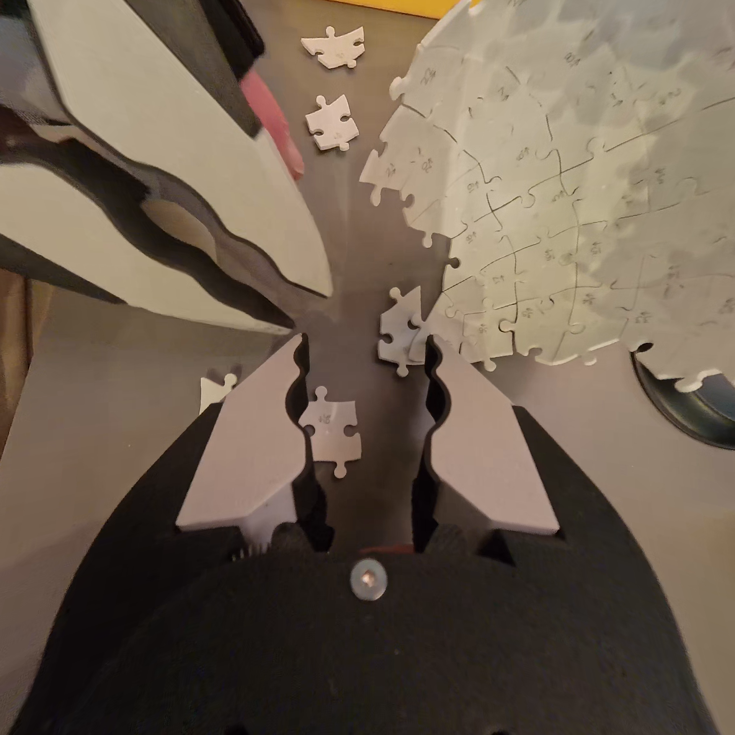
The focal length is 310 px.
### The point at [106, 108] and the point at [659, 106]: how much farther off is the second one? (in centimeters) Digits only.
3.3

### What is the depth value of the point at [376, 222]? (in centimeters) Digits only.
17.2

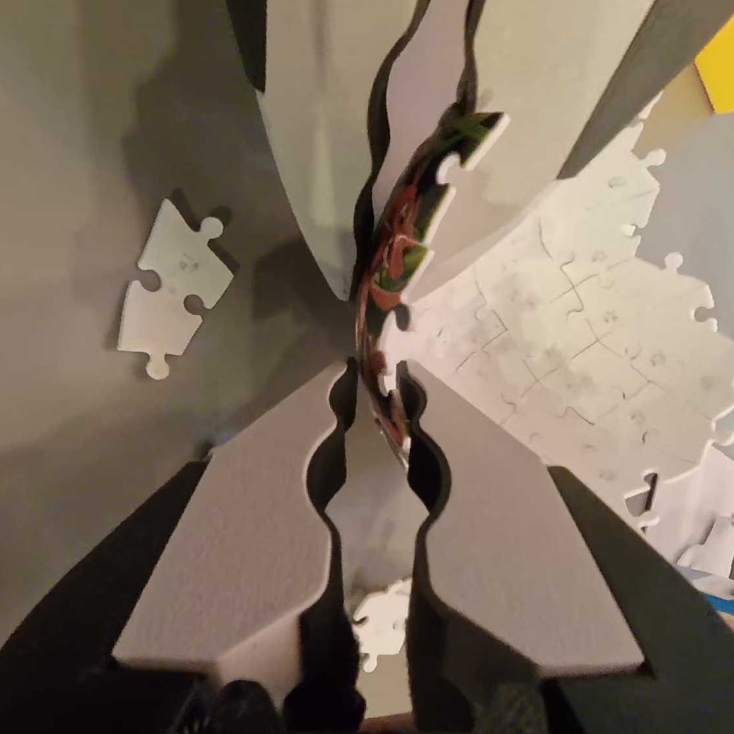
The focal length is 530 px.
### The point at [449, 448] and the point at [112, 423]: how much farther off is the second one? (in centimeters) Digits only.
4.0

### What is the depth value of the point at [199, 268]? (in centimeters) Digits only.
15.0

